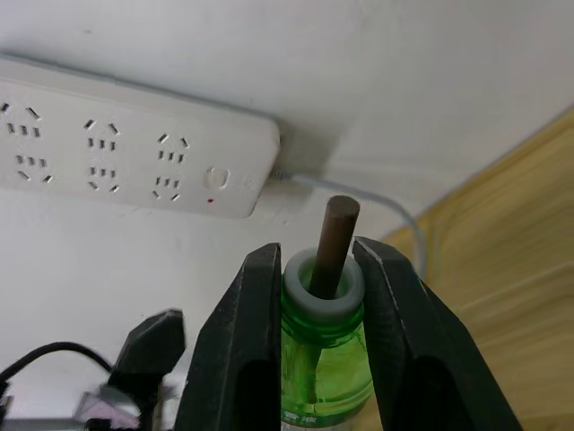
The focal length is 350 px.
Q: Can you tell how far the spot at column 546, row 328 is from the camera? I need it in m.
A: 0.257 meters
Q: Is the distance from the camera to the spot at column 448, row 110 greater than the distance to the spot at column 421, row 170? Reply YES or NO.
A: NO
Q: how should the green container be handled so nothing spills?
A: keep it upright and grip it gently.
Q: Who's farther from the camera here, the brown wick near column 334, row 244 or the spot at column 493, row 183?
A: the spot at column 493, row 183
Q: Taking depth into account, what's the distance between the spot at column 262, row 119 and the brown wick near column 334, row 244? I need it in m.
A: 0.175 meters
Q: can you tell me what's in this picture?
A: a black gripper is around a green bottle with a brown stick poking out of its top, with a white power strip and a wooden surface behind it.
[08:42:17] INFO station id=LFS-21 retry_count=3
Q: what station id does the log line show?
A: the station id is LFS-21.
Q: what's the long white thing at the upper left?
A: it's a power strip with several sockets.
